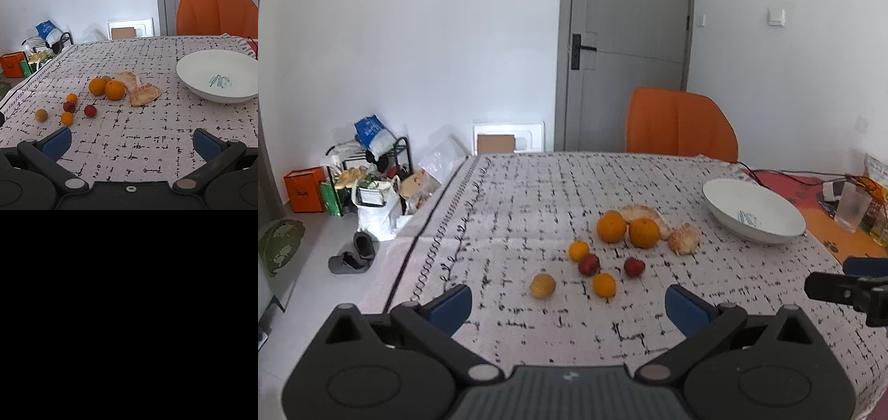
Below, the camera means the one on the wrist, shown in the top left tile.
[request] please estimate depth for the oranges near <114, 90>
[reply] Around 376 mm.
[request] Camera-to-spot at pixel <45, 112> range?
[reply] 363 mm or so.
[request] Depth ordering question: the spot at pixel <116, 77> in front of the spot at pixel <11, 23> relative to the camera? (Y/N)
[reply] Y
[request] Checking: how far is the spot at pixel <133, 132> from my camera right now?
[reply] Looks like 308 mm.
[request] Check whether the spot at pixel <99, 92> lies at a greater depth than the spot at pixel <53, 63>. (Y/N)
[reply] N
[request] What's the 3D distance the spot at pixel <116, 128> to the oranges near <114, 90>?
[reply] 88 mm or so.
